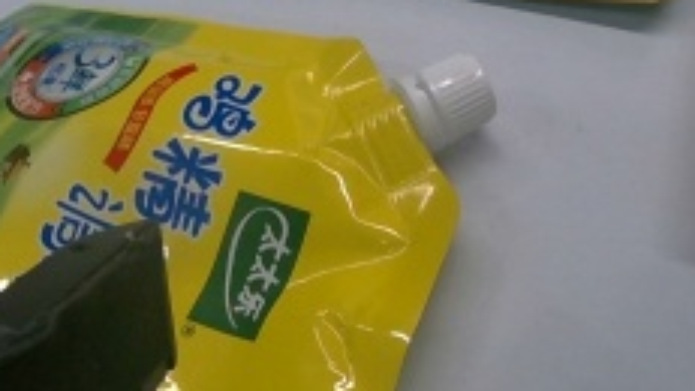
the white cap at (446, 91), width
(in centimetres) Round it.
=> Around 2 cm
